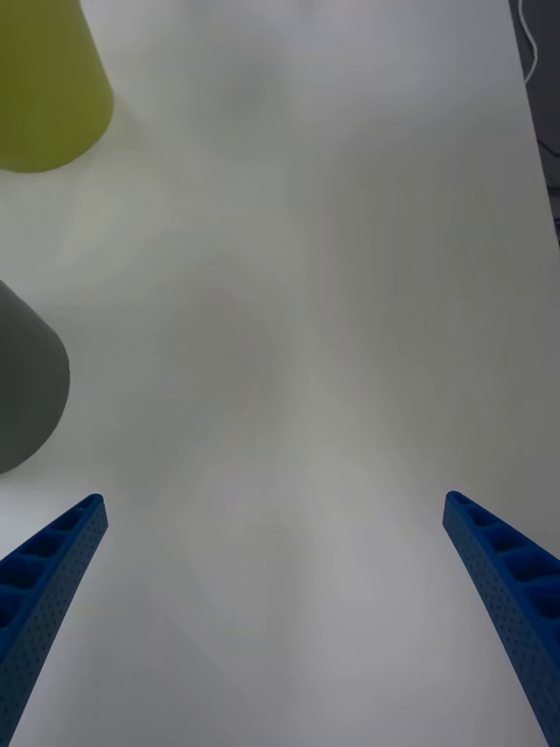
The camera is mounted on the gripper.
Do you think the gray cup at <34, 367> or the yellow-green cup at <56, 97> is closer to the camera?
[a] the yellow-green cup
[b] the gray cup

b

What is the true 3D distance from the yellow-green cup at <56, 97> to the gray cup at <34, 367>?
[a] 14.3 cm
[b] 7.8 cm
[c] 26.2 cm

c

